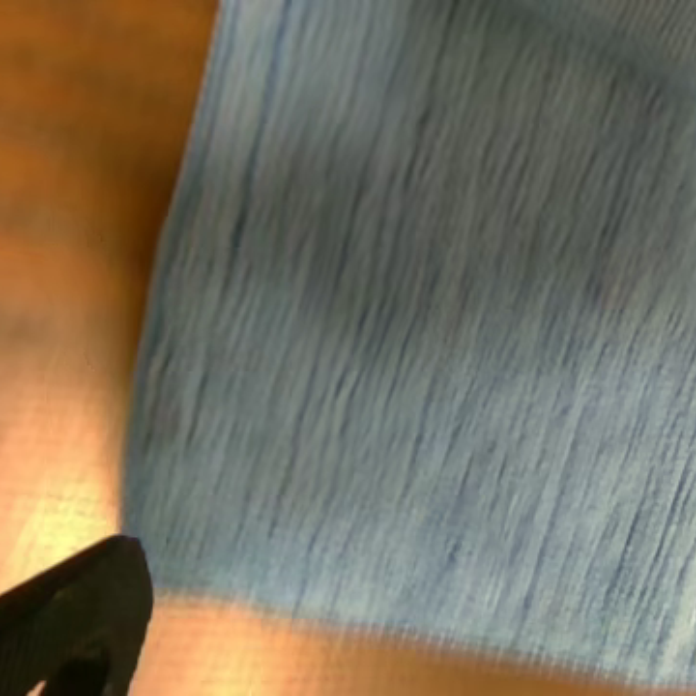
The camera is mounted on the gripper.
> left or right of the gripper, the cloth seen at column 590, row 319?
Right, I think.
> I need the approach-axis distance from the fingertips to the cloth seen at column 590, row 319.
I'd say 6.0 centimeters.
